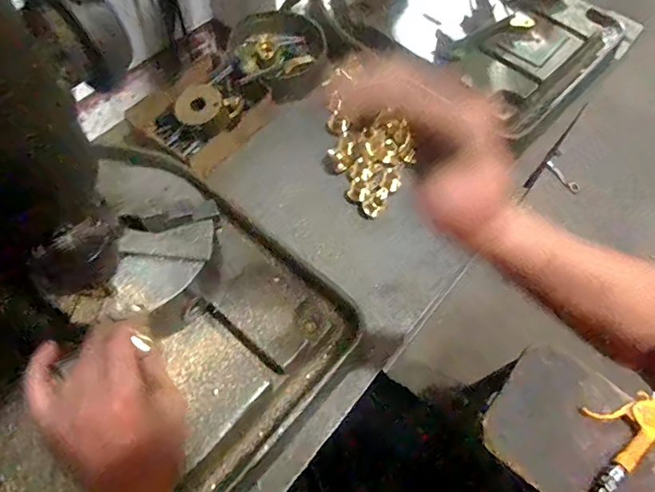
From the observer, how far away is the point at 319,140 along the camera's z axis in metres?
0.720

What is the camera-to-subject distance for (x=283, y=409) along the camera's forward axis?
0.473 m

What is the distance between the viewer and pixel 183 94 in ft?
2.138

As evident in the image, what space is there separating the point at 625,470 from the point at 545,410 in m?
0.128

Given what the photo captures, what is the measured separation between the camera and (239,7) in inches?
52.37

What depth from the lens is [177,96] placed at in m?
0.649

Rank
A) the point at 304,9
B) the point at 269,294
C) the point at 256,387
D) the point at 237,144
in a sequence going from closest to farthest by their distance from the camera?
the point at 256,387
the point at 269,294
the point at 237,144
the point at 304,9

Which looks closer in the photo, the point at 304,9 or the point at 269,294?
the point at 269,294

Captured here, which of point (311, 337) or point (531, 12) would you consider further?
point (531, 12)

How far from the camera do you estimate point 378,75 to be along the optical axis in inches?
28.52

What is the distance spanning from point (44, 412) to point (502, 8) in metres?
0.746

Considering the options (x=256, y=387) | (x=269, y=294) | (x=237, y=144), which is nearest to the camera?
(x=256, y=387)

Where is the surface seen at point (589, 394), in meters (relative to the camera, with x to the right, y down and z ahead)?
(0.427, 0.243, 0.775)

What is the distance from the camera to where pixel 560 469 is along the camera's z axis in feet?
2.334

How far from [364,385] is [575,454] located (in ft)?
1.375

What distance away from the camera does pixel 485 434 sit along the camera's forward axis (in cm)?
74.7

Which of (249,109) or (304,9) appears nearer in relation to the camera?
(249,109)

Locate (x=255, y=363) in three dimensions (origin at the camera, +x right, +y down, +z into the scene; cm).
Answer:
(-7.3, 11.8, 48.1)

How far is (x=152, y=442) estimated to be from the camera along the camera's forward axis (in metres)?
0.321

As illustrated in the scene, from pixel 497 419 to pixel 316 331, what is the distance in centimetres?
42.1

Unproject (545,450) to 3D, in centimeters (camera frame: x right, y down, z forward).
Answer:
(33.5, 31.4, 72.8)

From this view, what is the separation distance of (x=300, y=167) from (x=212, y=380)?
14.42 inches

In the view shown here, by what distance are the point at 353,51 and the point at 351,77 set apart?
0.042 metres
